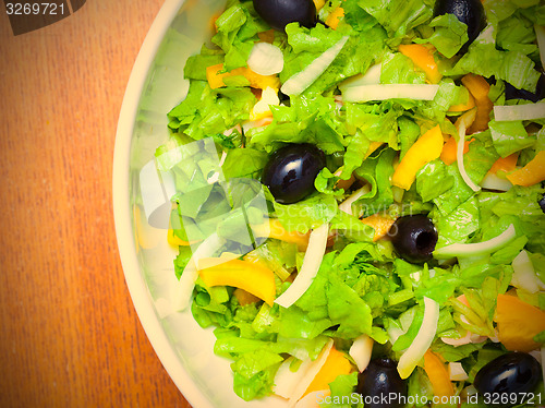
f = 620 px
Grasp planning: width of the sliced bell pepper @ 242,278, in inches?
0.4 inches
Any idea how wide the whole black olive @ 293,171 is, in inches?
0.7 inches
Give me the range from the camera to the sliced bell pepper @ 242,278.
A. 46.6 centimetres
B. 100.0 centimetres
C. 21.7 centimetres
C
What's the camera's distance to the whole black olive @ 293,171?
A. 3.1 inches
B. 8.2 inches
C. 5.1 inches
B
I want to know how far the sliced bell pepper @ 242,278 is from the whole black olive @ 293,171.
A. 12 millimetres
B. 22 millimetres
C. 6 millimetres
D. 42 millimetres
D
